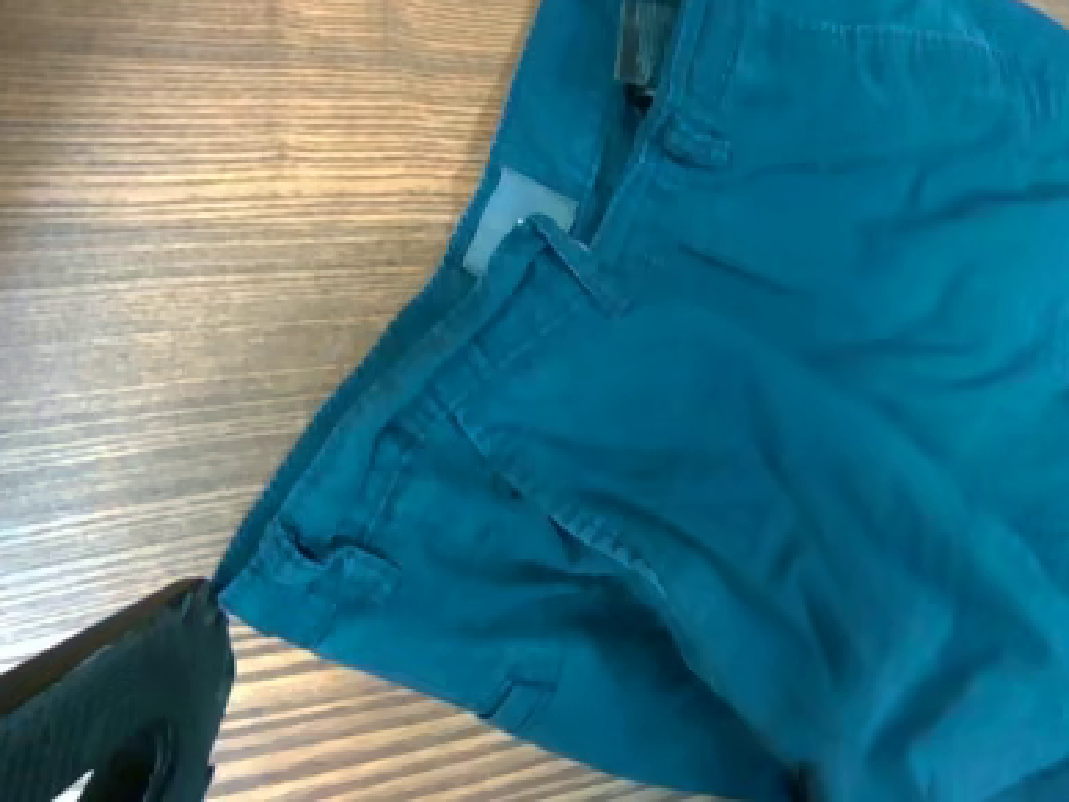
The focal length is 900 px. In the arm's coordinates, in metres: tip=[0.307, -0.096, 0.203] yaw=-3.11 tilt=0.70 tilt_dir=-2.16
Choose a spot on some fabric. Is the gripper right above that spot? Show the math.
Fabric: at (725, 489)
Going straight down, the gripper lands at: (373, 470)
Error right in the image ≈ 0.128 m
Error up in the image ≈ -0.010 m
Image right, in the arm's axes = (cos(yaw), sin(yaw)) = (cos(-3.11), sin(-3.11)) = (-1.000, -0.032)
Image up, in the arm's axes = (-sin(yaw), cos(yaw)) = (0.032, -1.000)
Move = error right · image right + error up · image up = 0.128 · (-1.000, -0.032) + (-0.010) · (0.032, -1.000) = (-0.128, 0.006) m
New position = tip + move = (0.307, -0.096) + (-0.128, 0.006) = (0.179, -0.090) m
Length of the move = √((-0.128)² + 0.006²) = 0.128 m
Lined up (within 0.02 m)? 0.128 ≥ 0.02, so no
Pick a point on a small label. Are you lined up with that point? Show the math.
Small label: at (522, 199)
Going straight down, the gripper lands at: (373, 470)
Error right in the image ≈ 0.048 m
Error up in the image ≈ 0.093 m
Image right, in the arm's axes = (cos(yaw), sin(yaw)) = (cos(-3.11), sin(-3.11)) = (-1.000, -0.032)
Image up, in the arm's axes = (-sin(yaw), cos(yaw)) = (0.032, -1.000)
Move = error right · image right + error up · image up = 0.048 · (-1.000, -0.032) + 0.093 · (0.032, -1.000) = (-0.045, -0.095) m
New position = tip + move = (0.307, -0.096) + (-0.045, -0.095) = (0.262, -0.191) m
Length of the move = √((-0.045)² + (-0.095)²) = 0.105 m
Lined up (within 0.02 m)? 0.105 ≥ 0.02, so no
